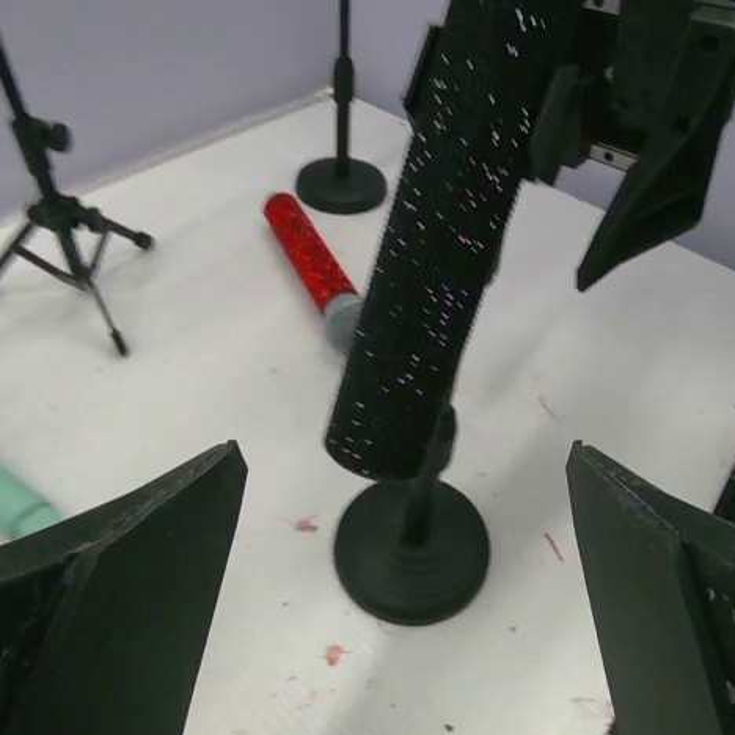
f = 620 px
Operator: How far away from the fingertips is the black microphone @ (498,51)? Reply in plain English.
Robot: About 11.8 cm.
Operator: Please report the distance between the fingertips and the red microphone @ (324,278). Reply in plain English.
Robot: About 44.2 cm straight-line.
